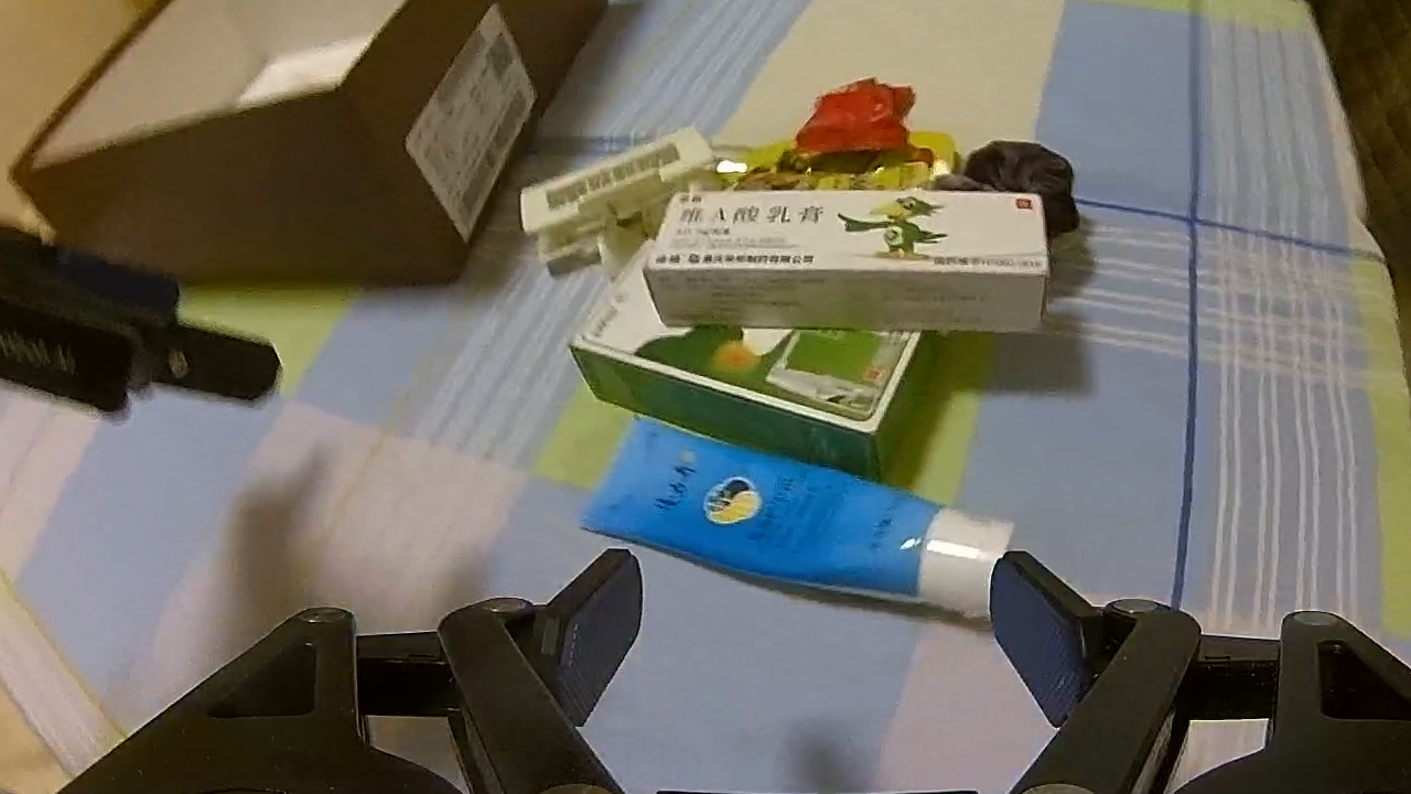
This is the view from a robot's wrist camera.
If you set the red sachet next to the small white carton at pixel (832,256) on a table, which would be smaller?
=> the red sachet
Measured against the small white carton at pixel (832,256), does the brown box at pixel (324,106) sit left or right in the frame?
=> left
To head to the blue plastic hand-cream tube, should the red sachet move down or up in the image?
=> down
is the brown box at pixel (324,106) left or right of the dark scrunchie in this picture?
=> left
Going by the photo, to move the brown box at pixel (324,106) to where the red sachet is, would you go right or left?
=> right
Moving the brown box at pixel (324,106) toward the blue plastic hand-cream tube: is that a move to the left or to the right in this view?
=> right
